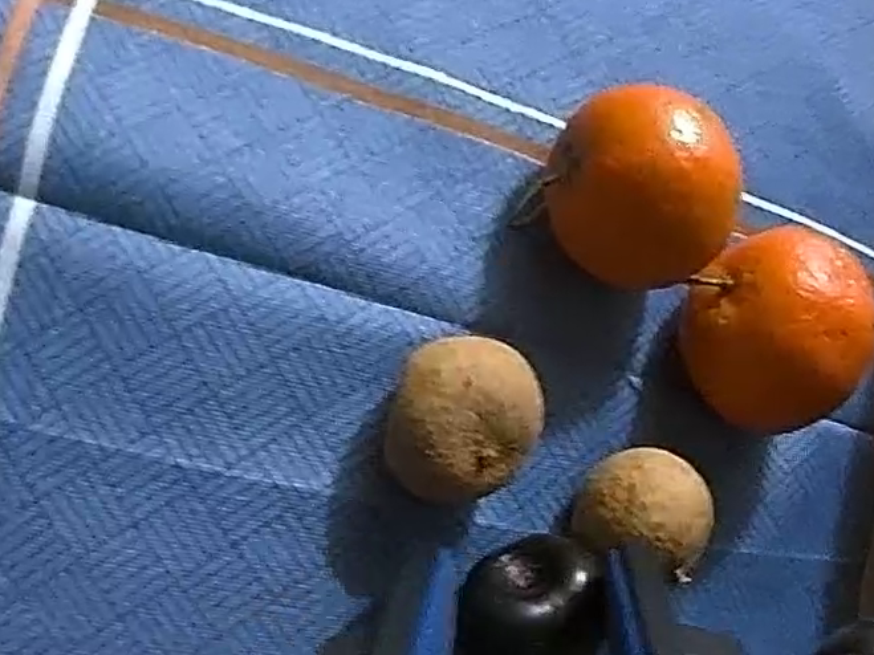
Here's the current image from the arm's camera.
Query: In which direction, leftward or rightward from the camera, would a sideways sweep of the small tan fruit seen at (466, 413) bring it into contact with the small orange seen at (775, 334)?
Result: rightward
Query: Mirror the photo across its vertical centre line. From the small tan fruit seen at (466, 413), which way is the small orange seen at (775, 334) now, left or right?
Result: left
